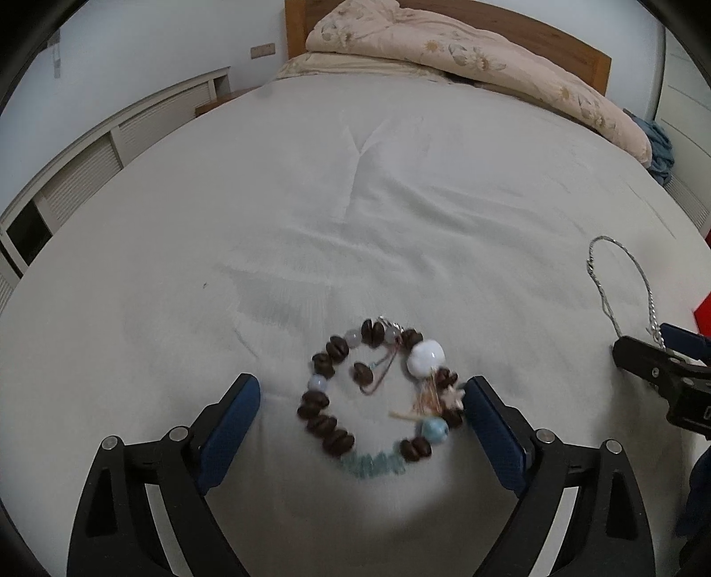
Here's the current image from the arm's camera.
Nearer to camera: the spot at (x=513, y=219), or the spot at (x=337, y=163)? Tell me briefly. The spot at (x=513, y=219), it seems.
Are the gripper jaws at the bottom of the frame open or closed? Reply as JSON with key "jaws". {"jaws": "open"}
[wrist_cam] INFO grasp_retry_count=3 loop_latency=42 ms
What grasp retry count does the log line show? The log shows a grasp retry count of 3.
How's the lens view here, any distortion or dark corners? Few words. Wide-angle distortion, dark corners
Along the viewing direction, how far away is the spot at (x=338, y=153)? Tell me briefly. Somewhere near 25.3 centimetres.
what depth is the pale bed sheet at (x=377, y=212) at
Answer in a sentence. I'd say 18.4 centimetres.
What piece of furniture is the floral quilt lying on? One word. Bed
